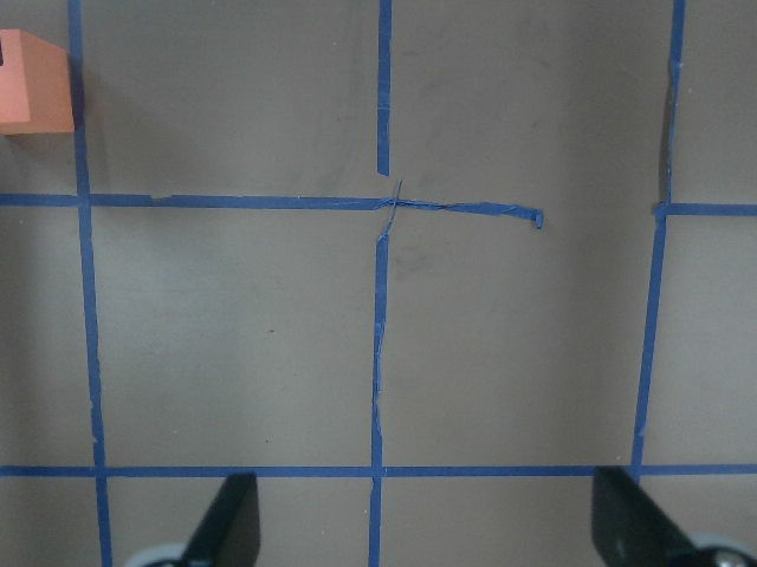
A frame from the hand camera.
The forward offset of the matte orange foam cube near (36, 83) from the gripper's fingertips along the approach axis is 244 millimetres.
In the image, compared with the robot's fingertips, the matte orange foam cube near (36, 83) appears higher.
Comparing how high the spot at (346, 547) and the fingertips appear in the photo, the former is lower.
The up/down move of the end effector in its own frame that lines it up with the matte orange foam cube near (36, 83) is 177 millimetres up.
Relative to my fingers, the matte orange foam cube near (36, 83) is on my left.
